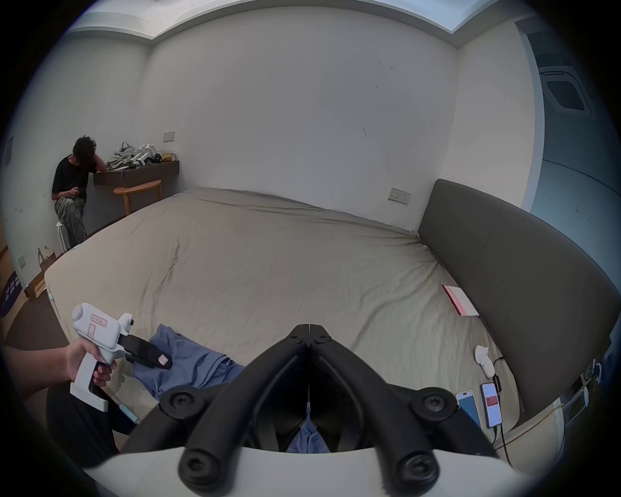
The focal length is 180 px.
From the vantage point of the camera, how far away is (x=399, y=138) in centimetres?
109.6

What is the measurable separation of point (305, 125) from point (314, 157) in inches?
10.06

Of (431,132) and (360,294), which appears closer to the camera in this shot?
(360,294)

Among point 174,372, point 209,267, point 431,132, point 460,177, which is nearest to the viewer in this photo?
point 174,372

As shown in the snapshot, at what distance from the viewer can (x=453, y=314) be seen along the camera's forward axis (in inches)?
22.72

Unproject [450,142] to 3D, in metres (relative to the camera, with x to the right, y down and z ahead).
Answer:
(1.089, -0.832, 0.999)

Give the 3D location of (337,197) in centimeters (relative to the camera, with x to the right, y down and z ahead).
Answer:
(21.0, -39.4, 137.4)

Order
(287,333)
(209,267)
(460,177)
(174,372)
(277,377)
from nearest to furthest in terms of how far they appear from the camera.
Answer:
(277,377)
(174,372)
(287,333)
(209,267)
(460,177)

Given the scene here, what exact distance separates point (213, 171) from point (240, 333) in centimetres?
147.9

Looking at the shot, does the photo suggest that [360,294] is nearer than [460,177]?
Yes

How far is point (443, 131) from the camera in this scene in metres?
0.986

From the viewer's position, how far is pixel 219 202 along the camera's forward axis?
114.7cm

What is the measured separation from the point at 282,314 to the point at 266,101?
1.448m

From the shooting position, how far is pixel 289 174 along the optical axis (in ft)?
4.367

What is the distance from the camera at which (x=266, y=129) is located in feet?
3.887

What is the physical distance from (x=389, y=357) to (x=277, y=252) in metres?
0.562

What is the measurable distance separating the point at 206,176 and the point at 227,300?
1409 millimetres

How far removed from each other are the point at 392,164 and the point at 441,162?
0.425 meters

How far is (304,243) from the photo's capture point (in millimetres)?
857

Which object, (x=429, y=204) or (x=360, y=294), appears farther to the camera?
(x=429, y=204)

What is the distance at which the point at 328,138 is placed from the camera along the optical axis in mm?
1175

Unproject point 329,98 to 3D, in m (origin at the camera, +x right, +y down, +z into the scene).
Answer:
(0.138, -1.079, 1.031)

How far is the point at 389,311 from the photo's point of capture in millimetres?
560
